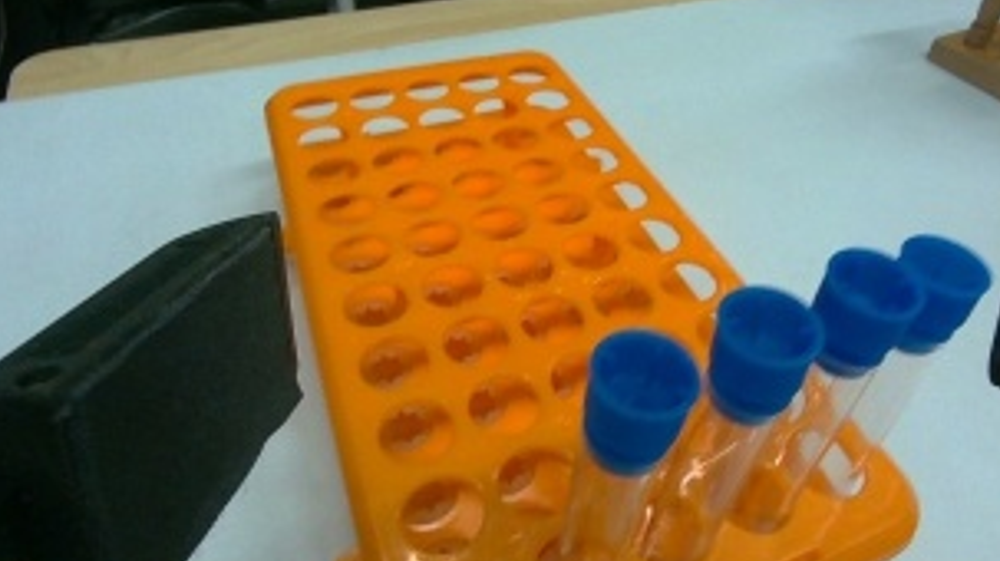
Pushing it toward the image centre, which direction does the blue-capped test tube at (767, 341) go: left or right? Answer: Left.
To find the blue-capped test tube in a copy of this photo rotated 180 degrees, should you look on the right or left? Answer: Left.
